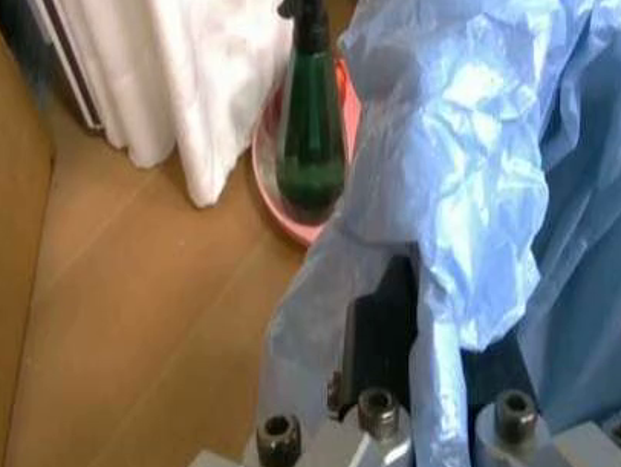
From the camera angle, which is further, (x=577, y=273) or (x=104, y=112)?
(x=104, y=112)

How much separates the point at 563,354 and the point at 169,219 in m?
0.436

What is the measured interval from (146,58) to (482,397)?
468 mm

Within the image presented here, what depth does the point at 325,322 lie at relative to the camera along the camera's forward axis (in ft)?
0.454

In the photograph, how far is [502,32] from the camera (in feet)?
0.384

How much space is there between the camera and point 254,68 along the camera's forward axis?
1.832ft

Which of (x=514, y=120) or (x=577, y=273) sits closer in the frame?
(x=514, y=120)

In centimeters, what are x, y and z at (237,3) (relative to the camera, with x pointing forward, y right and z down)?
(50.8, -6.8, -16.6)

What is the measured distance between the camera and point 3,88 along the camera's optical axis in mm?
501

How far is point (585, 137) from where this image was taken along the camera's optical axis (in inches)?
6.67

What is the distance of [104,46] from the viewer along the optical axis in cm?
49.8

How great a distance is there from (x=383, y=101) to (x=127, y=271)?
1.521 feet

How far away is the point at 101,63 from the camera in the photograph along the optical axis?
1.689 ft

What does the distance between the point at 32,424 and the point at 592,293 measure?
1.545 ft

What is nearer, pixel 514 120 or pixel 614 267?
pixel 514 120

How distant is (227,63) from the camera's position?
20.78 inches

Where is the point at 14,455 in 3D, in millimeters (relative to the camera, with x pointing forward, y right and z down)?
(462, -257, 147)

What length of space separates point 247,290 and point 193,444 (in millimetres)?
126

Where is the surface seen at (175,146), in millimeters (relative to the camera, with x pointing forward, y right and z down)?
(601, -151, -74)

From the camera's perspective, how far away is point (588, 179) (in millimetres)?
178

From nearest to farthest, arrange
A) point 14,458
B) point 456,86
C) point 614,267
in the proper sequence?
point 456,86, point 614,267, point 14,458

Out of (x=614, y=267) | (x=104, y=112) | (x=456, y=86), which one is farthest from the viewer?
(x=104, y=112)

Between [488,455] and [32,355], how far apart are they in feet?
1.678
